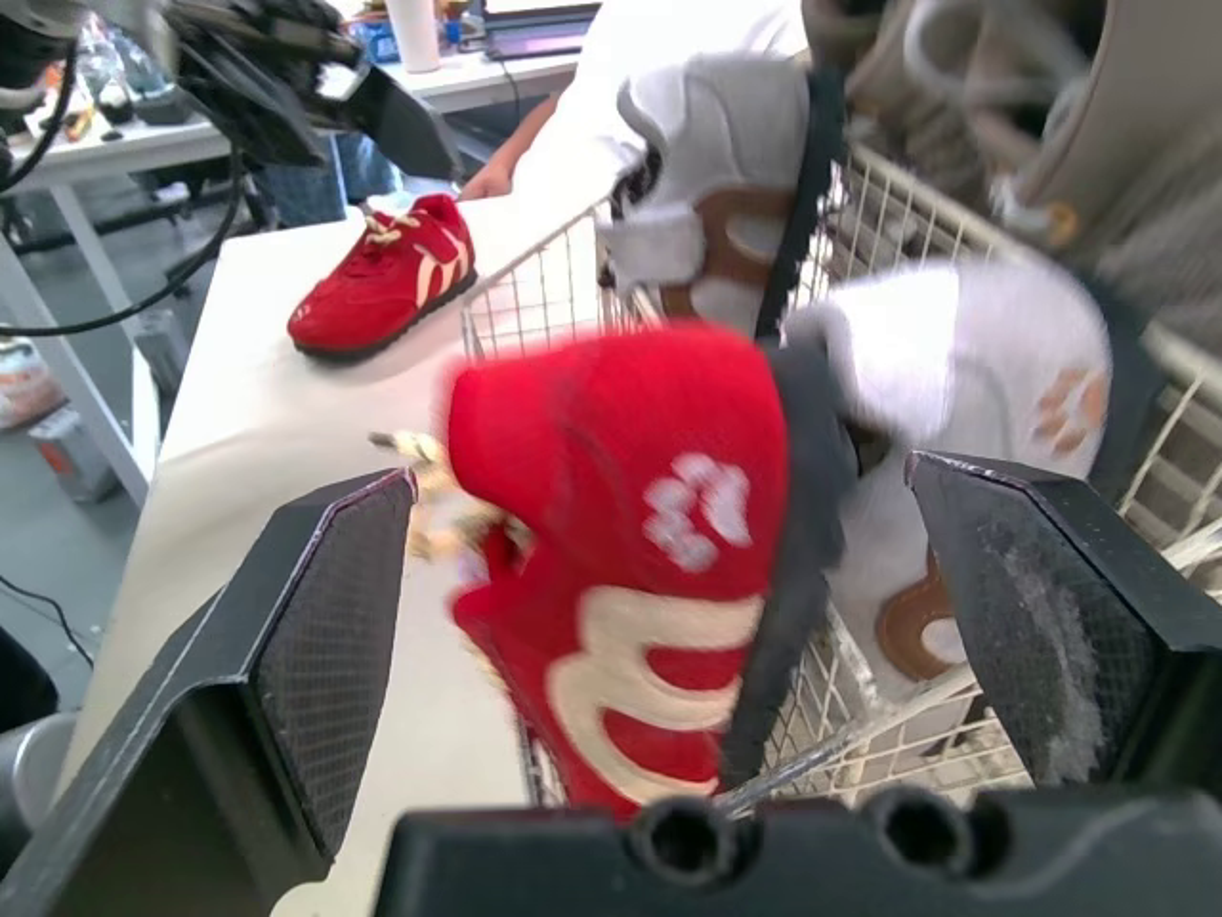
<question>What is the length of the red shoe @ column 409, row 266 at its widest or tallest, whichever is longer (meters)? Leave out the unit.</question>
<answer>0.152</answer>
